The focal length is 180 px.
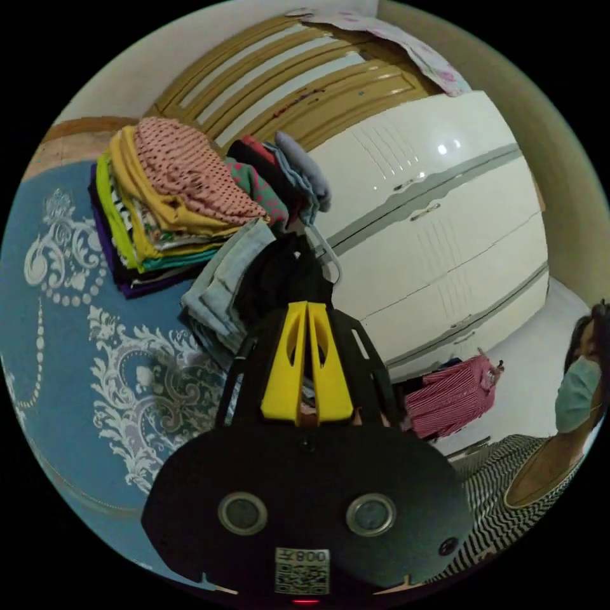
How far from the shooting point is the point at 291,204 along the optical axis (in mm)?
684

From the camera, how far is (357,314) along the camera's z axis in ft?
4.039

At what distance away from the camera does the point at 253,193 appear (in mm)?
577

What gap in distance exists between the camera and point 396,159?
71.7cm

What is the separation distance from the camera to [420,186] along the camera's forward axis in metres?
0.766

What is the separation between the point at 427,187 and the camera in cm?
76.1
